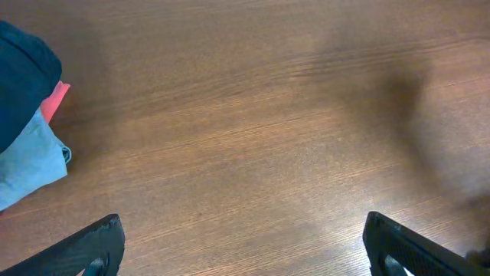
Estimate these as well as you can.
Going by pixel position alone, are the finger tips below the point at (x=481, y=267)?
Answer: no
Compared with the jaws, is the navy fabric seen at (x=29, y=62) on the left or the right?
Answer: left
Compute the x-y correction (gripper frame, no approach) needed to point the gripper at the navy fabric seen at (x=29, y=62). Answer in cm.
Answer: left 24.7 centimeters / up 2.6 centimeters
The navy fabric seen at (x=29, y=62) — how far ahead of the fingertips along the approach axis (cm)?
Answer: about 21.9 centimeters
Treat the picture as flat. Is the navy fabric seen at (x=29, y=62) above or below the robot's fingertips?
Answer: above
